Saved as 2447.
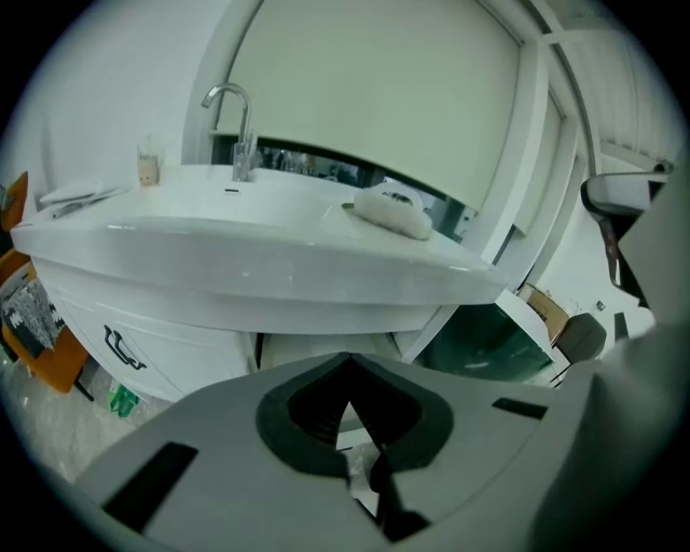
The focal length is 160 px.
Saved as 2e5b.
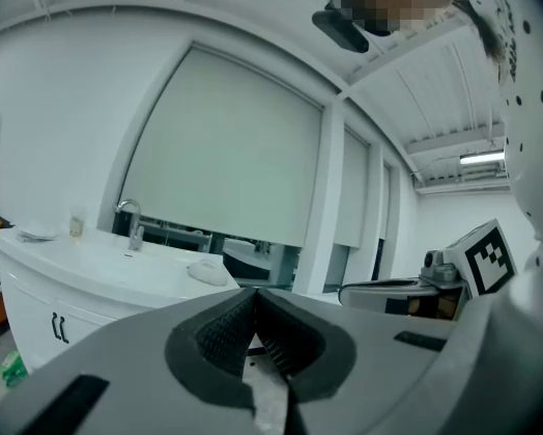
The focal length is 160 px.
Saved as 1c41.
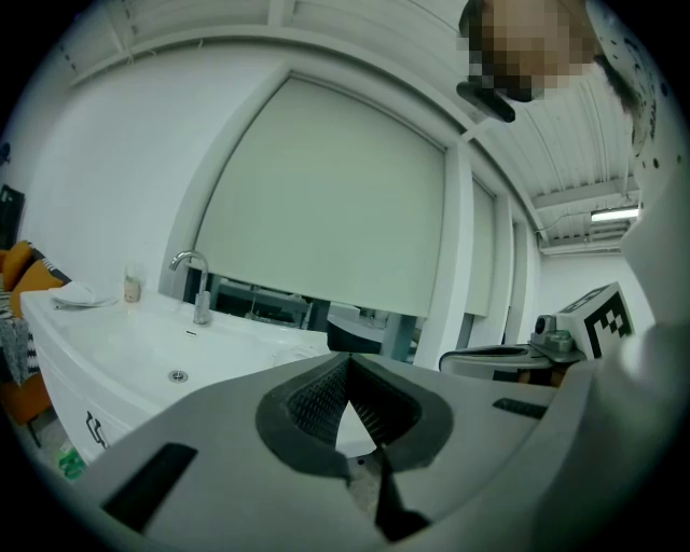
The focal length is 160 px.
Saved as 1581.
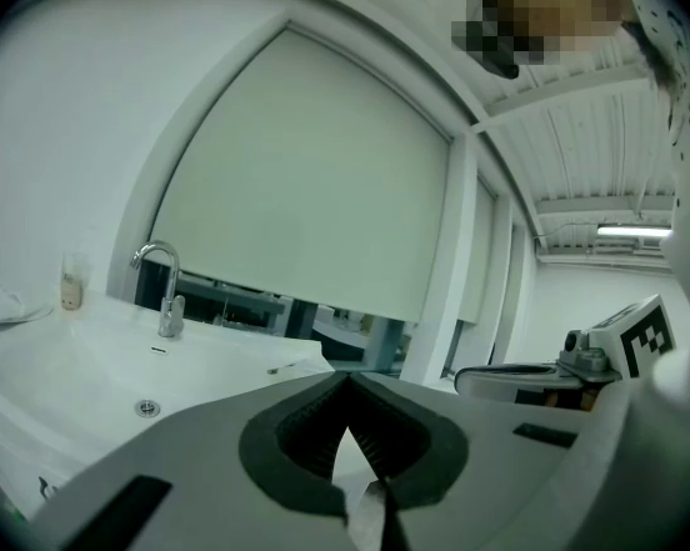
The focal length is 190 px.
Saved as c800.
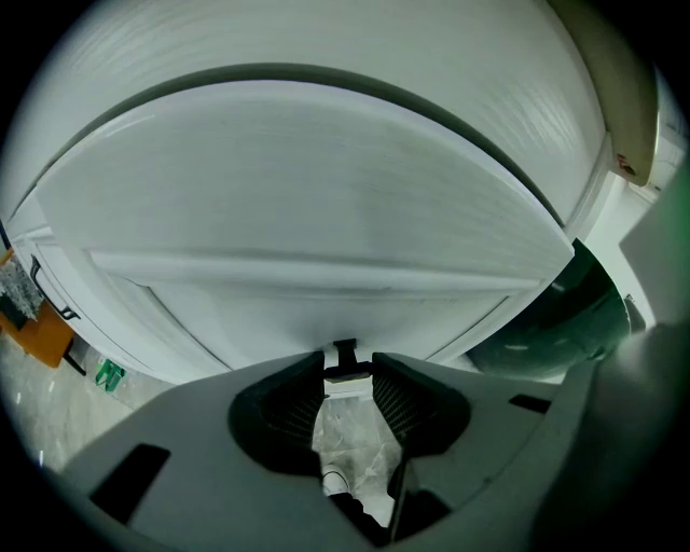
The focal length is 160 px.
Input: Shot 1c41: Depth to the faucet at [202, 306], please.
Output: Approximately 43.8 centimeters.
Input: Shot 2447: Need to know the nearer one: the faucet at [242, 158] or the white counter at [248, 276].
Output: The white counter.
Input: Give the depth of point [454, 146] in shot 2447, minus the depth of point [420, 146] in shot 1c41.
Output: -49.0 centimeters.
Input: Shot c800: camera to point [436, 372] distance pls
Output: Approximately 6.2 centimeters.
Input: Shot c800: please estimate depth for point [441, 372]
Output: Approximately 6.1 centimeters.
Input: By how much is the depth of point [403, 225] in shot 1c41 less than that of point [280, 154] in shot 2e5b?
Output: 28.5 centimeters.
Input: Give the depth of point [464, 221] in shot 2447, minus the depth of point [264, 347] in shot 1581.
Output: 63.4 centimeters.
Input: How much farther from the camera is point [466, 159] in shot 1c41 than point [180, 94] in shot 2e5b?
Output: 27.1 centimeters.
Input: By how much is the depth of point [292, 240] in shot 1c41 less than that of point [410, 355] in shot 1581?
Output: 42.0 centimeters.
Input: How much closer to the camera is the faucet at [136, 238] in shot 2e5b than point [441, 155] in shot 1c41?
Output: 62.1 centimeters.
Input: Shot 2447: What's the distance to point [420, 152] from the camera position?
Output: Approximately 63.7 centimeters.
